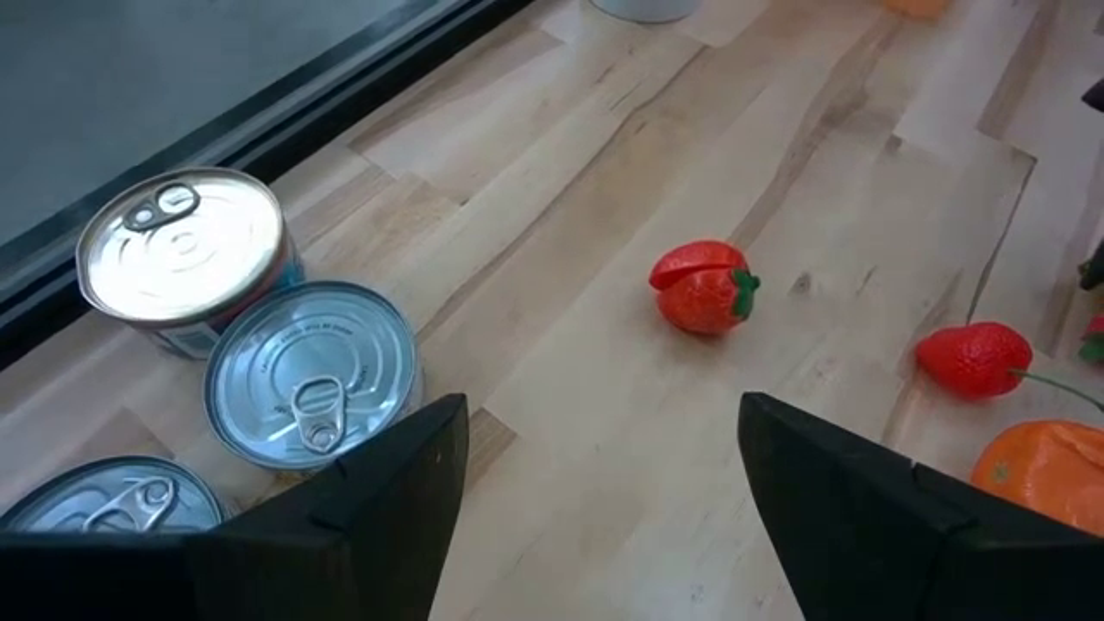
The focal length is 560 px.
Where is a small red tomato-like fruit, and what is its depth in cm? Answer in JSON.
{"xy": [708, 252], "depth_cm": 26.6}
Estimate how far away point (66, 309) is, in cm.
27.0
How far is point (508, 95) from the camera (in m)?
0.37
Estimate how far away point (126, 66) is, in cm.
36.1
